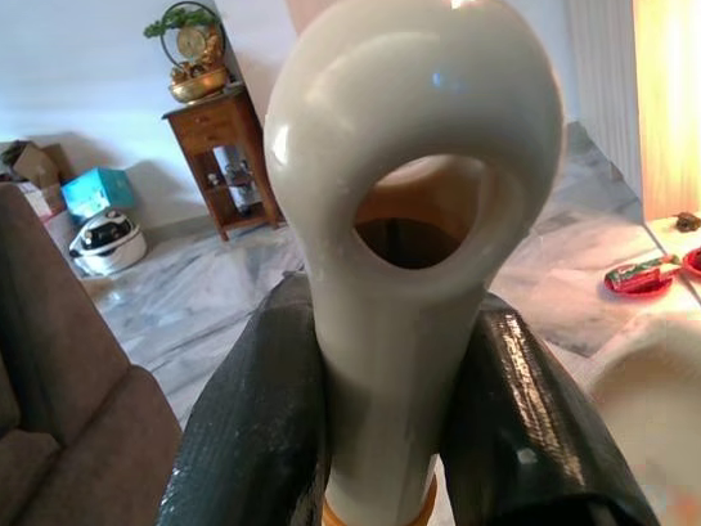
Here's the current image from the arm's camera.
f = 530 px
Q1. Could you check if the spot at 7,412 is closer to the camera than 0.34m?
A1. no

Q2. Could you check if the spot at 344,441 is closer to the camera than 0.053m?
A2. no

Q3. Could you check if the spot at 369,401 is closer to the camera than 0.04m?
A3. no

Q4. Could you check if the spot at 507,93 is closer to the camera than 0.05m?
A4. no

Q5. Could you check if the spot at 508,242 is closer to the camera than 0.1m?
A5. yes

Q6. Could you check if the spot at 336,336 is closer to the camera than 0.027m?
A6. no

